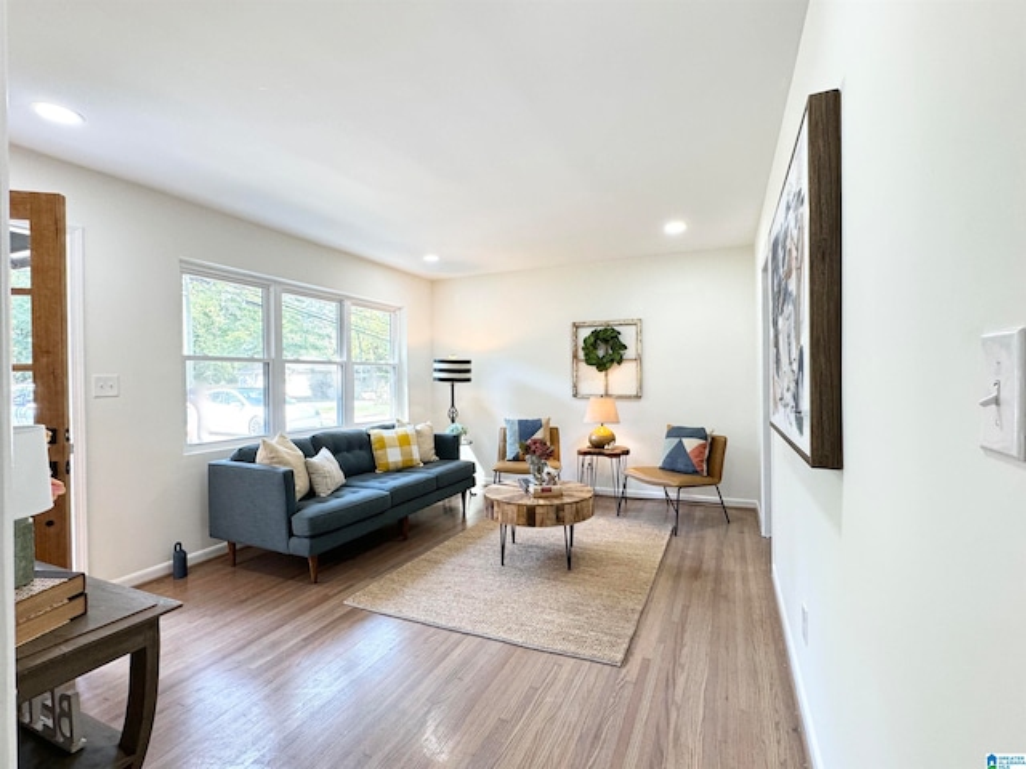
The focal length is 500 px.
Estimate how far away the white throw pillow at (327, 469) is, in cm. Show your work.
Edges: (308, 457), (332, 493)
Real size ≈ 30.3 cm
Size in pixels = √((332 − 308)² + (493 − 457)²) = 43 px
Distance = focal length × real size / size in pixels = 500 × 30.3 / 43 = 352.3 cm
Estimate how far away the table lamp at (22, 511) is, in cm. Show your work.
Edges: (24, 425), (31, 581)
Real size ≈ 34.3 cm
Size in pixels = √((31 − 24)² + (581 − 425)²) = 156 px
Distance = focal length × real size / size in pixels = 500 × 34.3 / 156 = 109.9 cm
